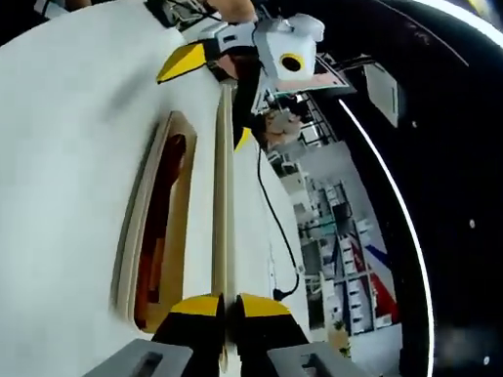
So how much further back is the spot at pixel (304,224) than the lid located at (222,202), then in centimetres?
417.3 cm
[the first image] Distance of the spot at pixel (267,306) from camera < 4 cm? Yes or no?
no
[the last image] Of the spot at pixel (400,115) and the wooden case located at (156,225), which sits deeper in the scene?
the spot at pixel (400,115)
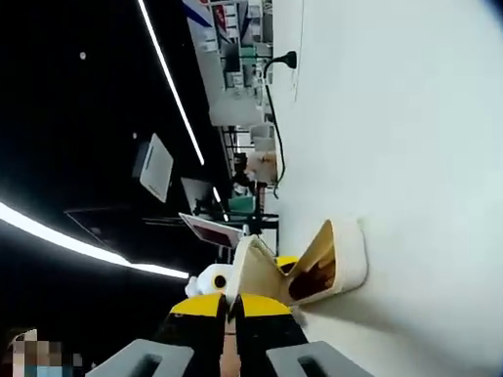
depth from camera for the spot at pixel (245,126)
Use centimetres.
608.0 cm
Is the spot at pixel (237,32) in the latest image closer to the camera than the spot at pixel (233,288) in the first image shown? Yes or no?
no
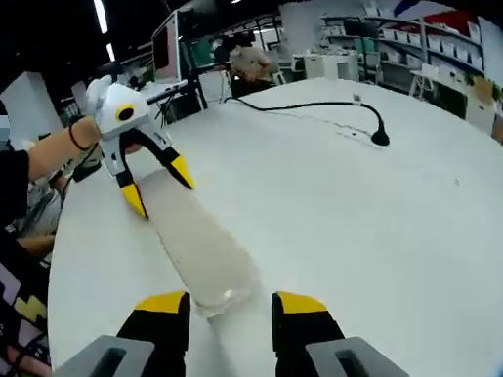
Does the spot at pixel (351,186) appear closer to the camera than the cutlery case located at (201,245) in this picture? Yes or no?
no
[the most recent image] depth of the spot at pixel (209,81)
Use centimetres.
178.1 cm
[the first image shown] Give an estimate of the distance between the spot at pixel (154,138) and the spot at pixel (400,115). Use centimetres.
327.5 cm
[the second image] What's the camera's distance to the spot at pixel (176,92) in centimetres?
377.1 cm
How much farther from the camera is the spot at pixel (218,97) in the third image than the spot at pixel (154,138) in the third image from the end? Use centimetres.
166.0 cm
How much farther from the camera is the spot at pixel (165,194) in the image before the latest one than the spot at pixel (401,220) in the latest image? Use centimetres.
319.2 cm
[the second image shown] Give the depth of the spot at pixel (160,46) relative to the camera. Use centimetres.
289.3 cm
